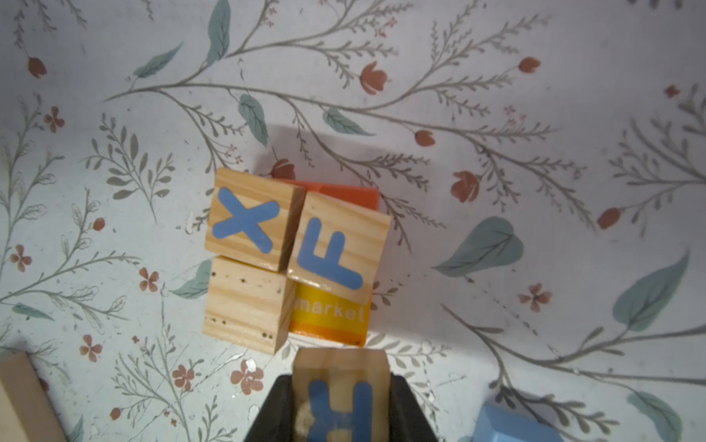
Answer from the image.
From where the picture was taken, the point at x=206, y=178 is about 13.5 cm away.
Of the pair the point at x=567, y=105 and the point at x=280, y=426, the one farther out is the point at x=567, y=105.
The camera depth at the tower at x=288, y=263 is 9.9 cm.
The point at x=569, y=301 has a depth from the camera of 11.6 cm.
Looking at the point at x=469, y=165 and the point at x=346, y=207, the one further back is the point at x=469, y=165.
